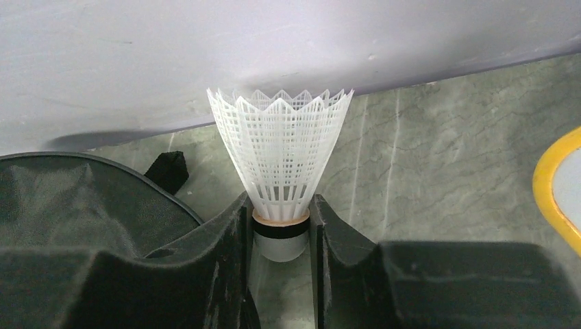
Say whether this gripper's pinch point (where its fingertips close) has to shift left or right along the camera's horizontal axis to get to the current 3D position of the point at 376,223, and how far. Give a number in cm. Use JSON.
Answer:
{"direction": "right", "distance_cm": 4.6}

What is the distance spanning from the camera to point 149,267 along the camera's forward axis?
4.6 cm

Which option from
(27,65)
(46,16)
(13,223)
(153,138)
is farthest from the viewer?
(153,138)

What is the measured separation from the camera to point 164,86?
5.37 inches

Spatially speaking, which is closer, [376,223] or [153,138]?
[376,223]

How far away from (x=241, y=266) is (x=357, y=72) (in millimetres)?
106

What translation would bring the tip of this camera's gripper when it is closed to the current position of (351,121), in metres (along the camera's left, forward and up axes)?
(-0.036, 0.011, 0.041)

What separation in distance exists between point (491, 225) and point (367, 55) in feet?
0.321

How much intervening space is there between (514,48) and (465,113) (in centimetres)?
3.7

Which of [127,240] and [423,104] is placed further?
[423,104]

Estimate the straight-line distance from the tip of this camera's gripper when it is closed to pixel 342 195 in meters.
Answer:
0.030

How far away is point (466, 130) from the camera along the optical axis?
0.489 feet

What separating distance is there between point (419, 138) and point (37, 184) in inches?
7.49

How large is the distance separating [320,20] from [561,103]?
12.8 cm

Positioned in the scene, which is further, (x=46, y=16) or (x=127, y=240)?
(x=127, y=240)

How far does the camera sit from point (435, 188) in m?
0.146

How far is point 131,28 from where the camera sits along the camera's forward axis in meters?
0.102

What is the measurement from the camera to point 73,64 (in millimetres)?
115

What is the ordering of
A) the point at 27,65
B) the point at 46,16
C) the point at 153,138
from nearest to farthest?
the point at 46,16
the point at 27,65
the point at 153,138

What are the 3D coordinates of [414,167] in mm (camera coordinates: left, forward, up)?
(-60, 150, -2)

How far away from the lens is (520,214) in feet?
0.449

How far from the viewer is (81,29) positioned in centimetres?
9.9

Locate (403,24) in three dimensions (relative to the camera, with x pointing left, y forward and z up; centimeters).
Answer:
(-4.3, 11.7, 5.5)

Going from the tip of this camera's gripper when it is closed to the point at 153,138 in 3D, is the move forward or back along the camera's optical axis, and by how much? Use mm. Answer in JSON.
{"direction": "forward", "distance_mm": 30}

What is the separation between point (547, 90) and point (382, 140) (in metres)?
0.084

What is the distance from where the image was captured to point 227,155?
0.552 ft

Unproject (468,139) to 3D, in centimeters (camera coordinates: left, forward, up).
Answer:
(-8.6, 14.8, 1.2)
